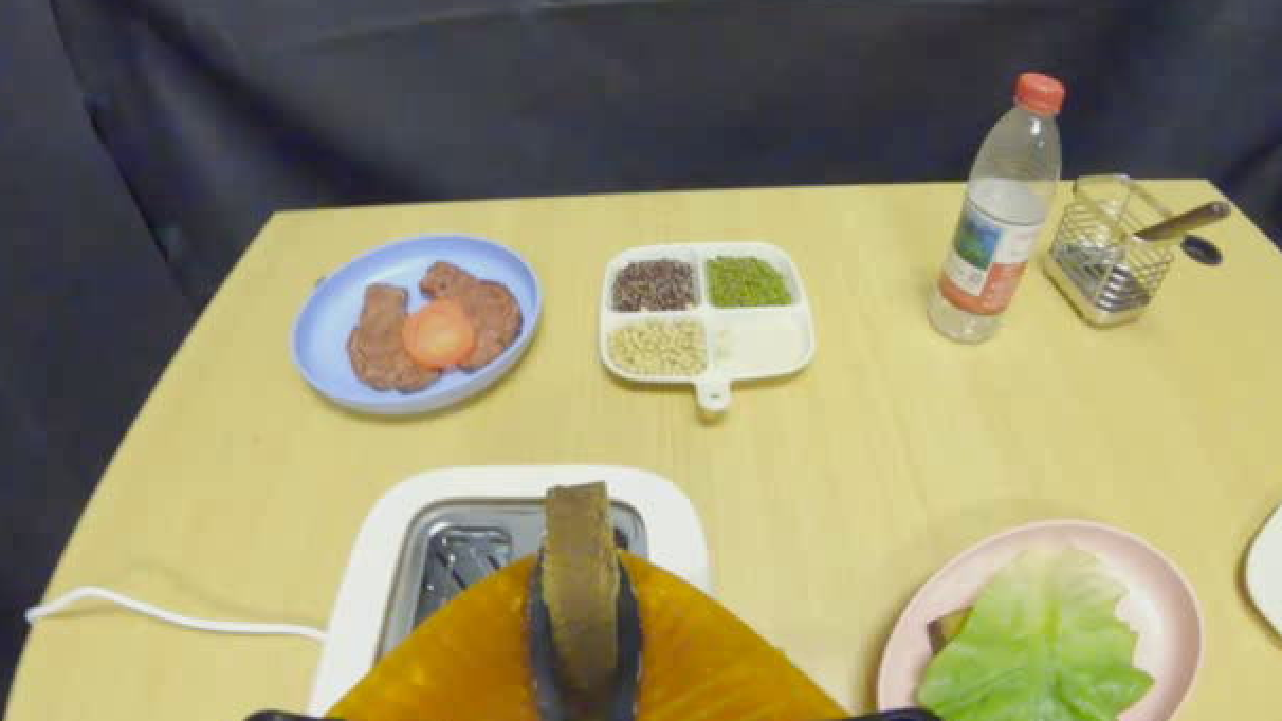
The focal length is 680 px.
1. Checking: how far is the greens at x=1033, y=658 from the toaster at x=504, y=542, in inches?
11.2
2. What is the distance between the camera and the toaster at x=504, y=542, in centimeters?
21.2
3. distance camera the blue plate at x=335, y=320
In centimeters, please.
52.8
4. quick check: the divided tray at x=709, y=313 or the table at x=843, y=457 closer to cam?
table
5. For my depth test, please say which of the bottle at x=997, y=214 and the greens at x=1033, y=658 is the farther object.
bottle
